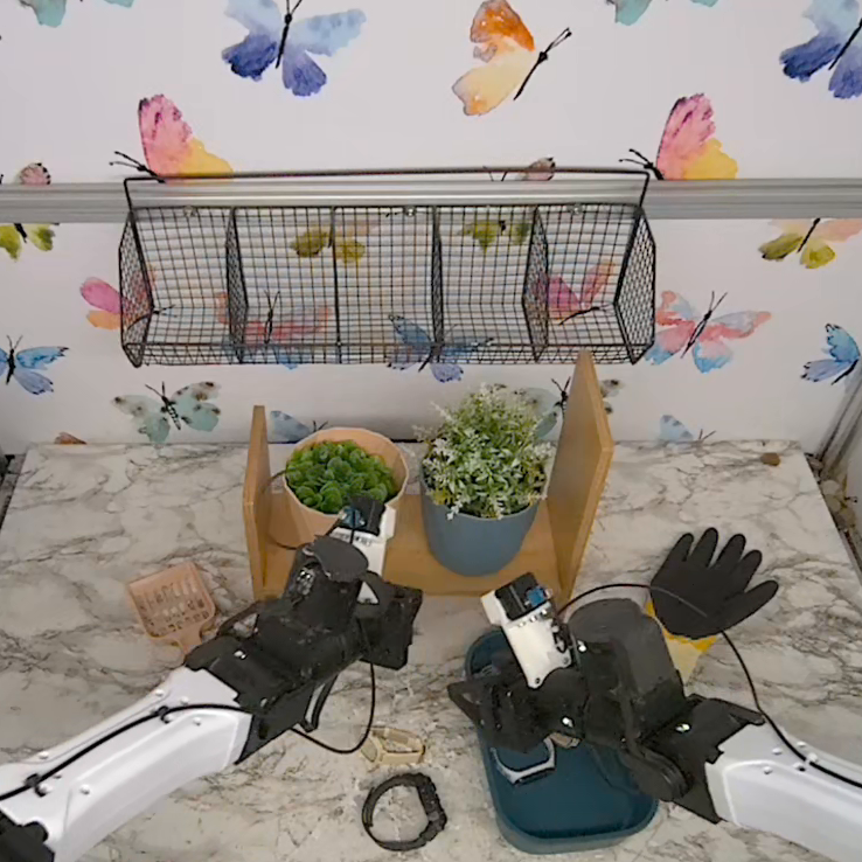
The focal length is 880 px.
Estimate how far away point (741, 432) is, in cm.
124.0
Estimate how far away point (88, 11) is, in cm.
83.2
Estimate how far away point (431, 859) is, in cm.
88.0
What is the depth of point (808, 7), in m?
0.834
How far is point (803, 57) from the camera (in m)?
0.873
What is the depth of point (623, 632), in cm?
65.9
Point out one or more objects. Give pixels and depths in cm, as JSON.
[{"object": "black watch", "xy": [436, 822], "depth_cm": 86.8}]
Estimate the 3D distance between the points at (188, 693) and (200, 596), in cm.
49.1
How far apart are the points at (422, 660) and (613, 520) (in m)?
0.349
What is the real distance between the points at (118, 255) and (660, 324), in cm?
66.0
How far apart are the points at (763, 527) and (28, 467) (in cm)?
99.7
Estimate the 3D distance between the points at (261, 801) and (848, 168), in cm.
92.3
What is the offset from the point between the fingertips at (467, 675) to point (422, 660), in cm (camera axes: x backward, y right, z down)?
-16.2, -3.4, 0.6
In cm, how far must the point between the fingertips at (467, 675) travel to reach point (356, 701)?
18.2
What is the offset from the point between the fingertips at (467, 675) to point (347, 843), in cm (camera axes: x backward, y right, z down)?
-3.7, -11.8, 17.6
